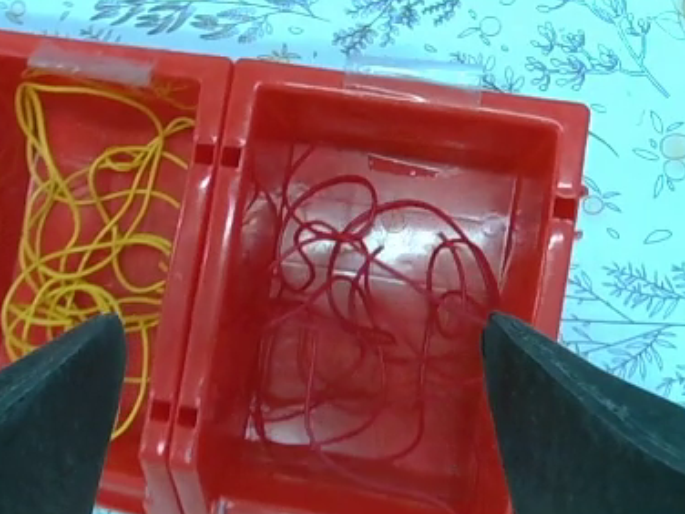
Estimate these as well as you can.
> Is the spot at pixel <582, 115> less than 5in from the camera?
No.
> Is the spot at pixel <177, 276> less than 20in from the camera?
Yes.
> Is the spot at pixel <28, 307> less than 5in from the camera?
No.
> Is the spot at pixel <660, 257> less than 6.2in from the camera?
No.
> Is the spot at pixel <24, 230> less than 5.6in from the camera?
No.
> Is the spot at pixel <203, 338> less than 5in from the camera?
No.
